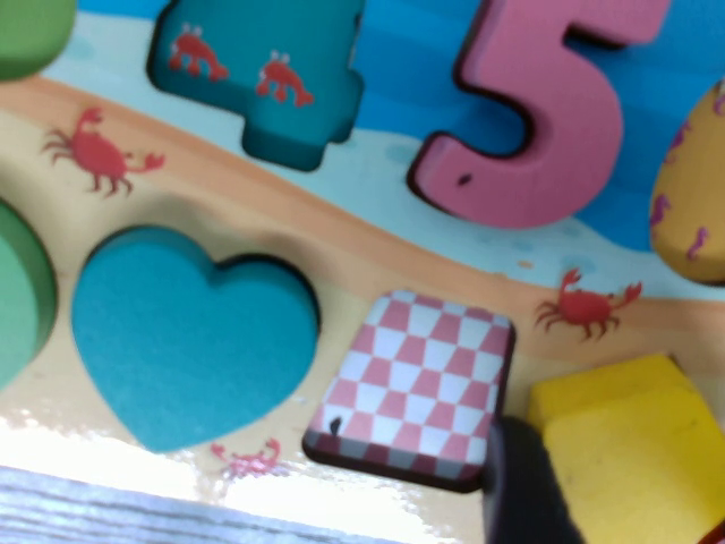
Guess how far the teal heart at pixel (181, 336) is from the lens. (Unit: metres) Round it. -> 0.09 m.
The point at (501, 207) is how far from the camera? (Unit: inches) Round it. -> 4 in.
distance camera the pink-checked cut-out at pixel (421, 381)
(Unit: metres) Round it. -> 0.11 m.
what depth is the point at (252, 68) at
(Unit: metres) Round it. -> 0.09 m.
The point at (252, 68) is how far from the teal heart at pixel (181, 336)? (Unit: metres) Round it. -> 0.04 m.
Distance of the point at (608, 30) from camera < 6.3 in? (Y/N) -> Y.
